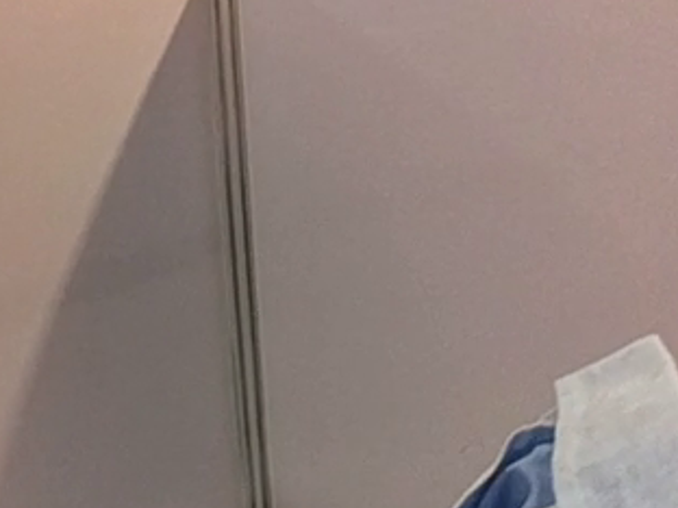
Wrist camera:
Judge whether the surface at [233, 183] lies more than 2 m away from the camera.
No
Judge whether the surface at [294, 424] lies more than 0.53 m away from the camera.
Yes
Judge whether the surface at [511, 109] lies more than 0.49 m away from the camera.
Yes
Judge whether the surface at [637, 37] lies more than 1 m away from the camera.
No
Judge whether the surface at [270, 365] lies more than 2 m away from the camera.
No
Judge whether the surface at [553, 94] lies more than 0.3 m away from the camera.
Yes
